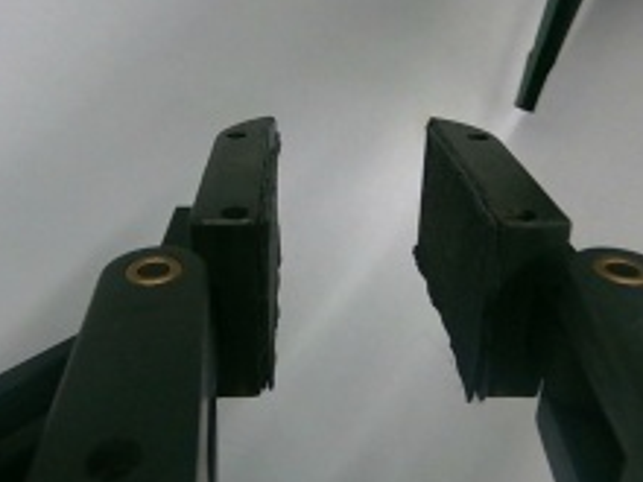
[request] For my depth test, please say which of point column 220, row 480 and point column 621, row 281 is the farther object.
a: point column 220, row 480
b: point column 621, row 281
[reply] a
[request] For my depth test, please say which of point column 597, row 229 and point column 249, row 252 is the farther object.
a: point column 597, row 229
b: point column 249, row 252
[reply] a
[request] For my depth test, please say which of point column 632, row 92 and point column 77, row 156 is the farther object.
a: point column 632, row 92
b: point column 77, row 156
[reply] a
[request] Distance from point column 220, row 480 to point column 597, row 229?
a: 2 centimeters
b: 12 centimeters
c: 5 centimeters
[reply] b
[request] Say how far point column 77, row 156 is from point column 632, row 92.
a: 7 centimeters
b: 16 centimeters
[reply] b
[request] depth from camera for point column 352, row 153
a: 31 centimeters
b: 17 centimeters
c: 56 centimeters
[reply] b
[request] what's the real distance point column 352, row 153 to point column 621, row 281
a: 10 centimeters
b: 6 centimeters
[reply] a
